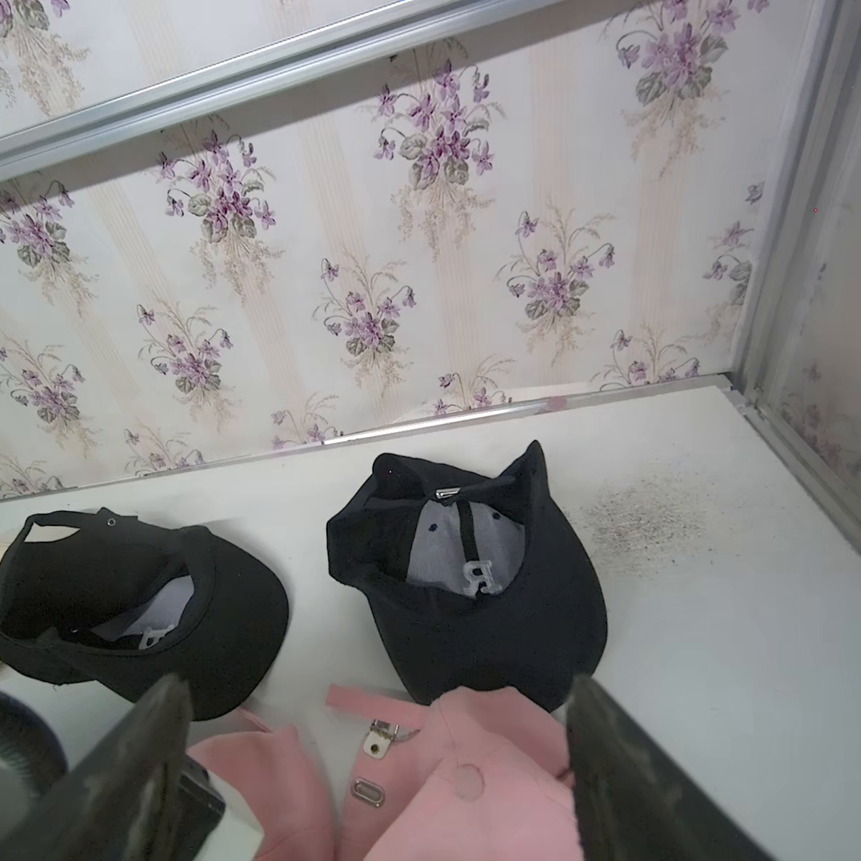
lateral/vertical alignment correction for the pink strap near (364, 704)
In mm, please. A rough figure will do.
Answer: left 4 millimetres / down 265 millimetres
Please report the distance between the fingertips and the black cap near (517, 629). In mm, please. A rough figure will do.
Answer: 310 millimetres
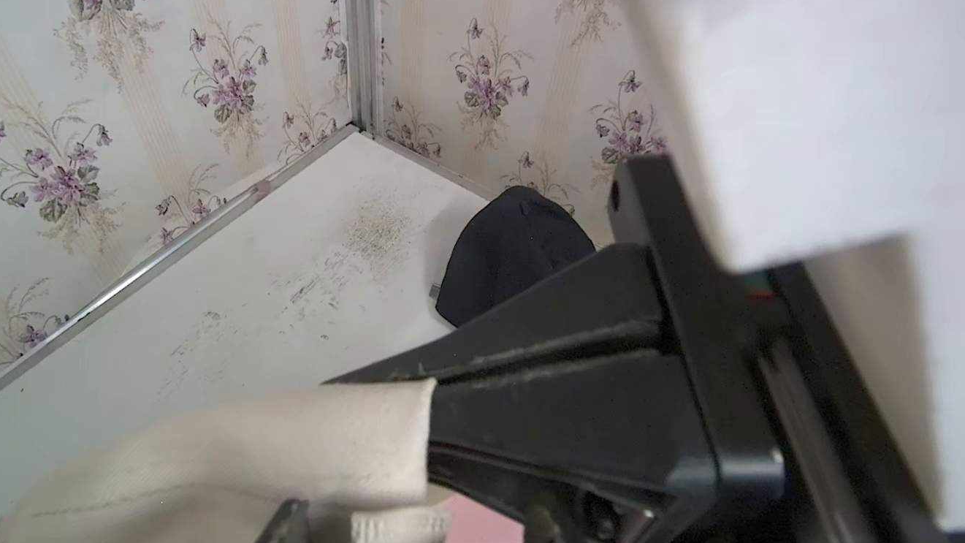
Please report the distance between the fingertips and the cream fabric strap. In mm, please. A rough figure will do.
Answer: 61 millimetres
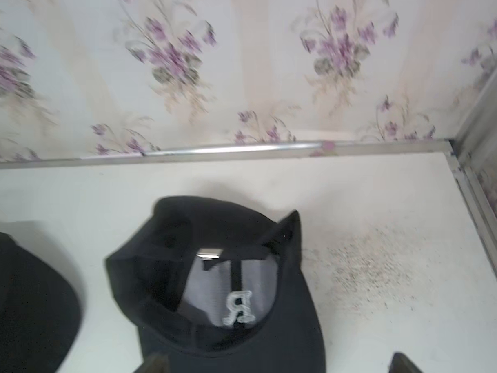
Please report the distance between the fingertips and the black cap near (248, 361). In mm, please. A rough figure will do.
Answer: 180 millimetres
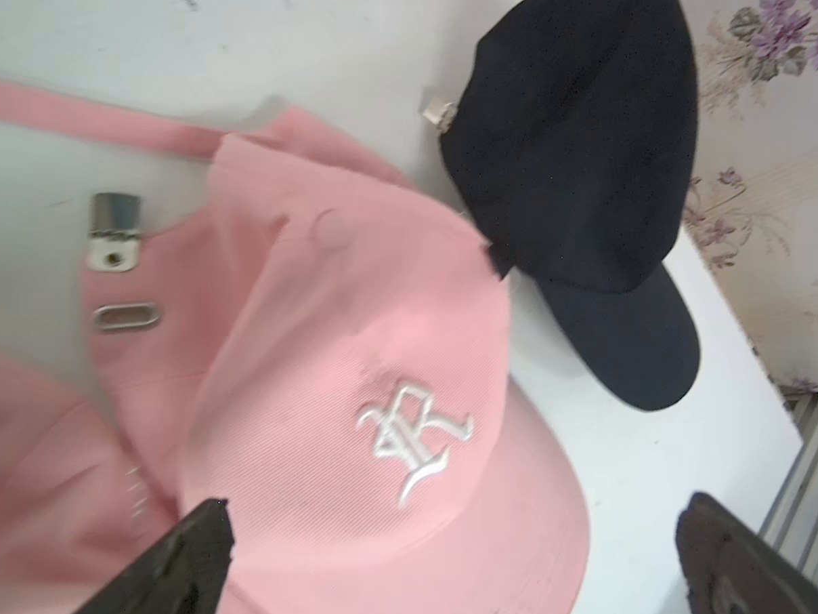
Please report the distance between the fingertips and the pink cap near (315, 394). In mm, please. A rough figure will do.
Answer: 111 millimetres
